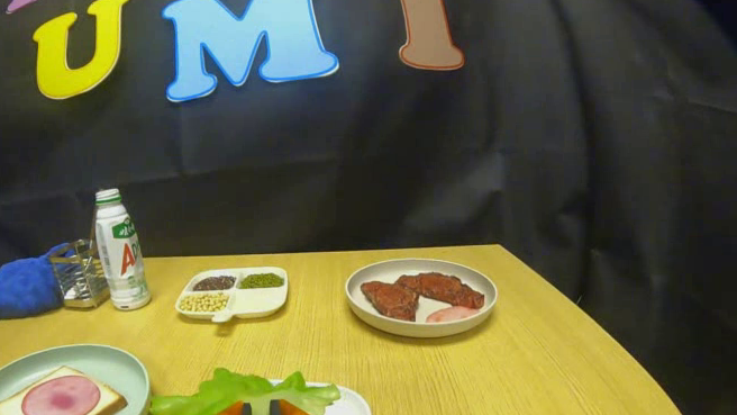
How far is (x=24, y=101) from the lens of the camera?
1.831ft

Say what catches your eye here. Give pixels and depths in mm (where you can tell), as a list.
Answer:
- leafy greens (237, 396)
- worktop (524, 414): 252 mm
- bottle (120, 250): 422 mm

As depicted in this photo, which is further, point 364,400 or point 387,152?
point 387,152

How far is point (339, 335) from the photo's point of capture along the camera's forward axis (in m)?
0.405

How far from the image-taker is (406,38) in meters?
0.653

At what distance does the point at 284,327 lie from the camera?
1.384 feet

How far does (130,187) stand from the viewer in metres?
0.648

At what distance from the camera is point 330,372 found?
327 millimetres

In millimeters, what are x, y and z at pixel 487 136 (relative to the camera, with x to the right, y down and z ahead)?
(257, -173, 724)

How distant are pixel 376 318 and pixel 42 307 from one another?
20.46 inches

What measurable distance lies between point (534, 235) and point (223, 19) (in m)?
0.823

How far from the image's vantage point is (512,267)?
24.17 inches

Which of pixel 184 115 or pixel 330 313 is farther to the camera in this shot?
pixel 184 115

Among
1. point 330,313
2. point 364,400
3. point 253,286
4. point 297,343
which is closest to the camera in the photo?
point 364,400

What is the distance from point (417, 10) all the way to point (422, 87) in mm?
199

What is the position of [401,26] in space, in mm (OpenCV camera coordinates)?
(97, -419, 647)

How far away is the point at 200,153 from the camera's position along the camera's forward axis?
2.152ft

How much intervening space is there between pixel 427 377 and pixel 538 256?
0.539m
